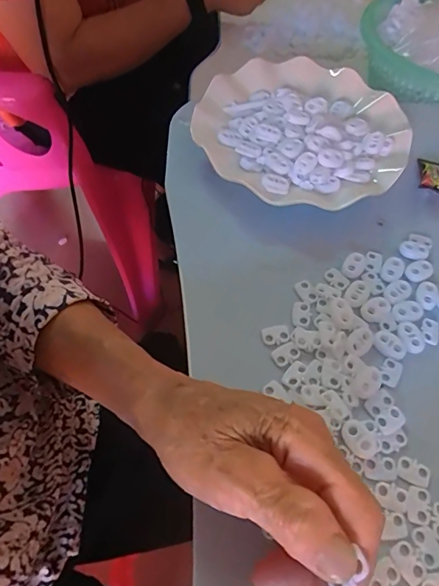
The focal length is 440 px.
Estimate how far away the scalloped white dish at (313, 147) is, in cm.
39.2
